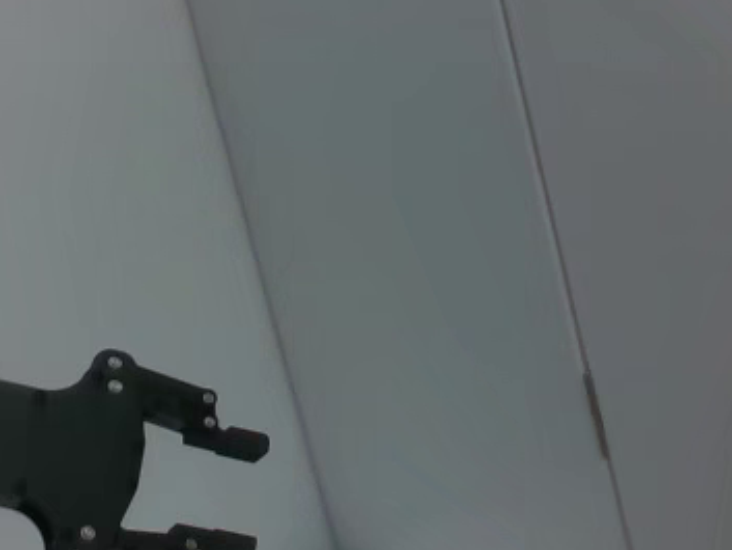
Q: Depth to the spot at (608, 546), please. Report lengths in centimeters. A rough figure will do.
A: 68 centimeters.
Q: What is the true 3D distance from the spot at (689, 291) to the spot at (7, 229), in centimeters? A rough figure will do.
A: 52 centimeters.
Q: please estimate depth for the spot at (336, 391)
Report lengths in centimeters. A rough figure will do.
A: 93 centimeters.
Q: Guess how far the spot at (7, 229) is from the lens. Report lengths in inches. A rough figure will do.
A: 35 inches.
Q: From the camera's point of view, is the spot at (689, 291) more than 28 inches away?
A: No.
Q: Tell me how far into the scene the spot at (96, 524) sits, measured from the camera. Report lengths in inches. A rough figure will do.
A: 18 inches.
